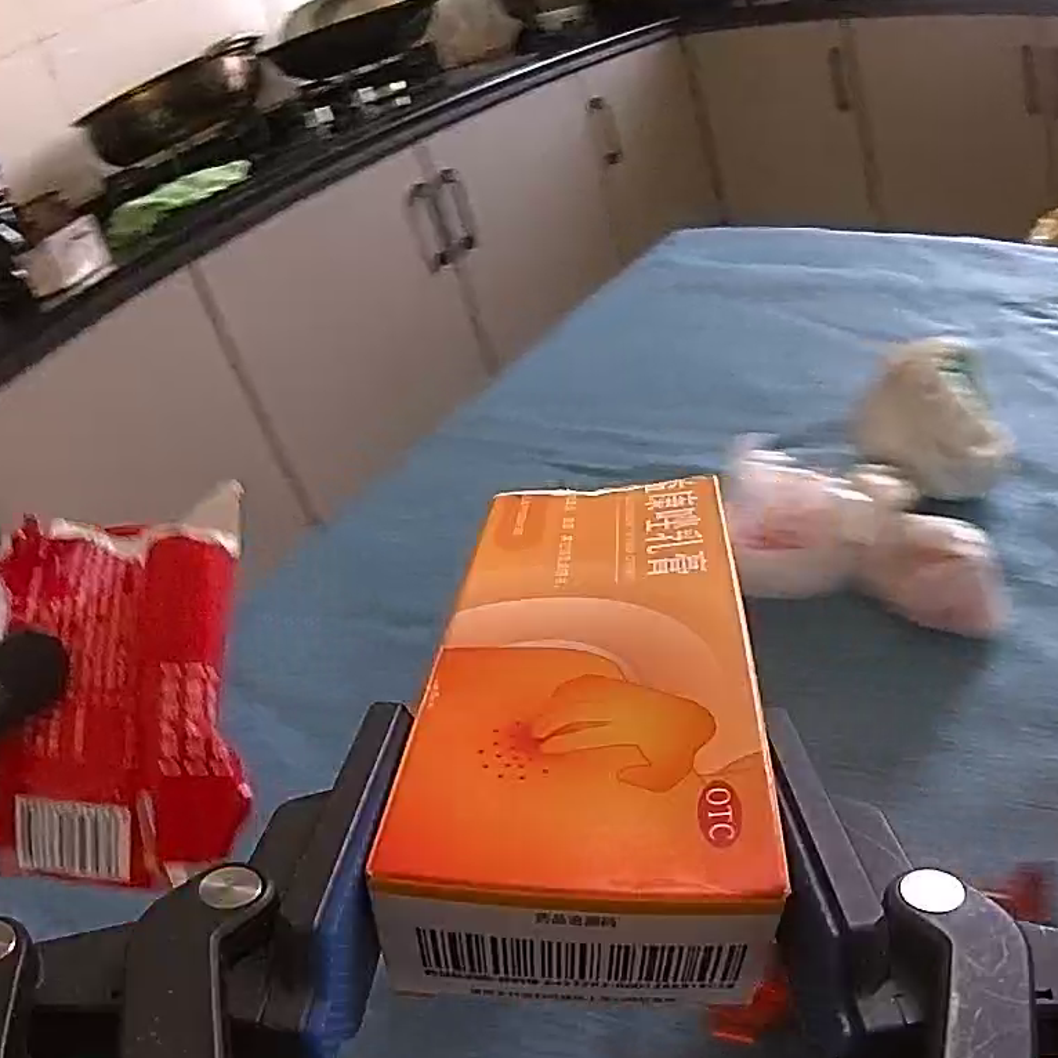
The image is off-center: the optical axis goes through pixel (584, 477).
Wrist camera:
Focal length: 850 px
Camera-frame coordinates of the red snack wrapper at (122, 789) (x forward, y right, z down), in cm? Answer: (14.9, -9.2, 5.8)
